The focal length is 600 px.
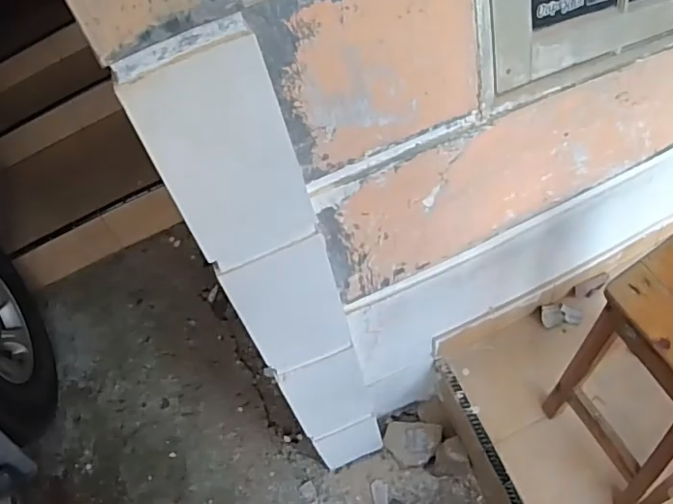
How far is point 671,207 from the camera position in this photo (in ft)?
4.687

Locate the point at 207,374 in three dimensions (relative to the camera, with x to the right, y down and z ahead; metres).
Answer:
(-0.397, 0.380, 1.786)

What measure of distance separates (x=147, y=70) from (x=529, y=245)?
3.063ft

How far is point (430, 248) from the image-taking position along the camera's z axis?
43.97 inches

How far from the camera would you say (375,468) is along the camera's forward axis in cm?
153.6

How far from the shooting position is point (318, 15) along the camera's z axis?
0.692 meters

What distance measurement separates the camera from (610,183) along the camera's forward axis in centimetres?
123.4

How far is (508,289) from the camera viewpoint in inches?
53.16

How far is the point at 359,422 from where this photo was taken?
1.360 metres

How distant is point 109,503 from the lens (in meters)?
1.563

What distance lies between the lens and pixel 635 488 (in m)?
1.029

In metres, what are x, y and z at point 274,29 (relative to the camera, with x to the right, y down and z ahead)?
(-0.069, -0.271, 0.682)

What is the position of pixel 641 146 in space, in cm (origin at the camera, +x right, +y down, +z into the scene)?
(68.6, -23.9, 118.6)
